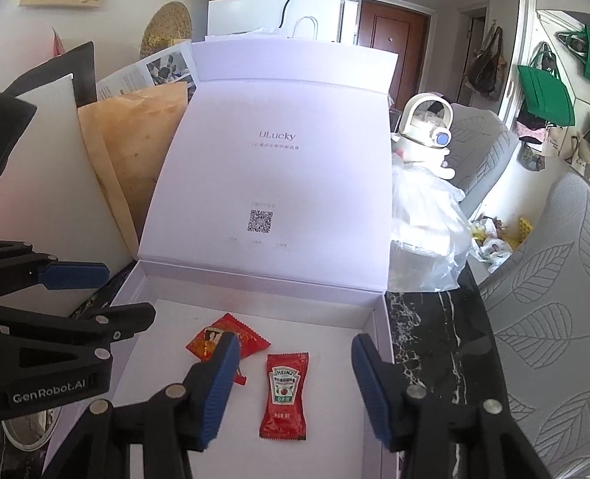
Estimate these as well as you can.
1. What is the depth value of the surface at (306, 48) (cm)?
23.8 centimetres.
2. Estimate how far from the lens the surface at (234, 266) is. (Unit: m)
0.219 metres.
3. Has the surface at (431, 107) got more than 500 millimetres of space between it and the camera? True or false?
False.
